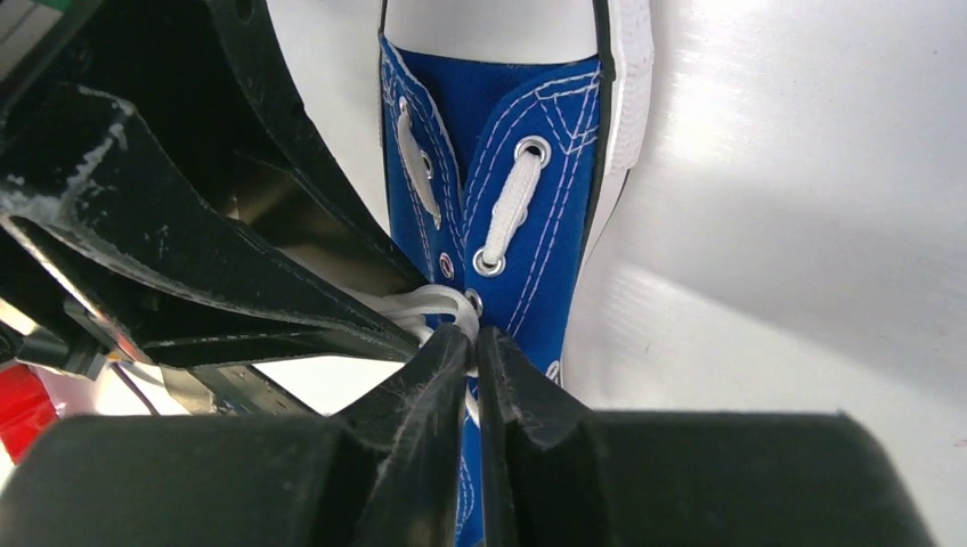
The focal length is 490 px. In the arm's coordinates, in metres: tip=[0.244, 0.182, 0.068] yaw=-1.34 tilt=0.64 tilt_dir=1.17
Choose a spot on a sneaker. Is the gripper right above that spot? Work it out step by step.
Sneaker: pixel (514, 80)
Going straight down, the gripper lands at: (471, 331)
Error right in the image ≈ 0.003 m
Error up in the image ≈ 0.070 m
Image right, in the arm's axes = (cos(yaw), sin(yaw)) = (cos(-1.34), sin(-1.34)) = (0.229, -0.973)
Image up, in the arm's axes = (-sin(yaw), cos(yaw)) = (0.973, 0.229)
Move = error right * image right + error up * image up = 0.003 * (0.229, -0.973) + 0.070 * (0.973, 0.229) = (0.069, 0.013) m
Goal = tip + move = (0.244, 0.182) + (0.069, 0.013) = (0.313, 0.195) m
Distance to move = sqrt(0.069^2 + 0.013^2) = 0.070 m
Lined up (within 0.02 m)? 0.070 >= 0.02, so no
